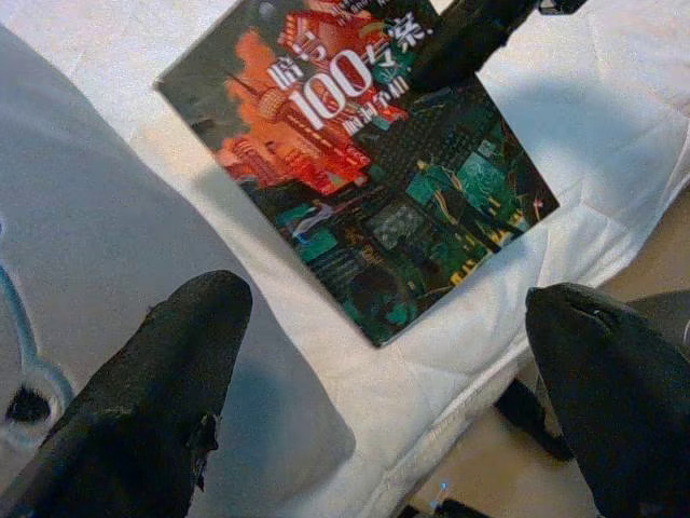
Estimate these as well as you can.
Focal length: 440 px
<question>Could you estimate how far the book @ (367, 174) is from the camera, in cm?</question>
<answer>Close to 26.1 centimeters.</answer>
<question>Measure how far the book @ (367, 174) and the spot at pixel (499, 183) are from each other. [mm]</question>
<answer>Around 83 millimeters, point to point.</answer>
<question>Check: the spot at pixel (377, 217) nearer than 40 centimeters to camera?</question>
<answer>yep</answer>
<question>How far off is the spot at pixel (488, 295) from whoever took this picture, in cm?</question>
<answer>Its depth is about 33.3 centimeters.</answer>
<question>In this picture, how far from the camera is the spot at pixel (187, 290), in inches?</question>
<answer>Looks like 3.5 inches.</answer>
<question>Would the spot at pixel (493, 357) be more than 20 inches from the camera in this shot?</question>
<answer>nope</answer>
